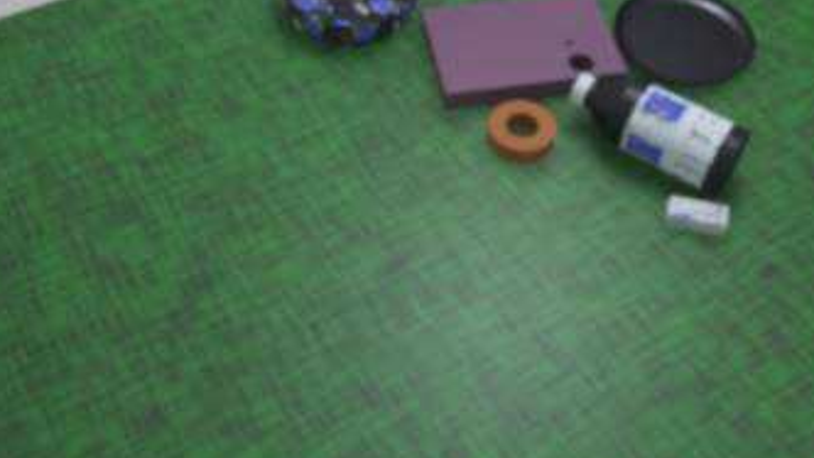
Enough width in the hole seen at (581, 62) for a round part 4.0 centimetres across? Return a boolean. false
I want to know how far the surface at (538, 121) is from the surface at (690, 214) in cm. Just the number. 16.7
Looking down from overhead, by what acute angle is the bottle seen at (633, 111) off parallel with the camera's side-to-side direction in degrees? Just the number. 36
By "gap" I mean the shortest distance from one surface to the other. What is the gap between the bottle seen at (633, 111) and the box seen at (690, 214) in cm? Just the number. 0.8
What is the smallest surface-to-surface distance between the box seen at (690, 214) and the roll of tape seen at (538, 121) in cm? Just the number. 12.0
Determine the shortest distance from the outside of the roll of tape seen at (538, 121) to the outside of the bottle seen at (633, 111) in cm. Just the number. 2.3
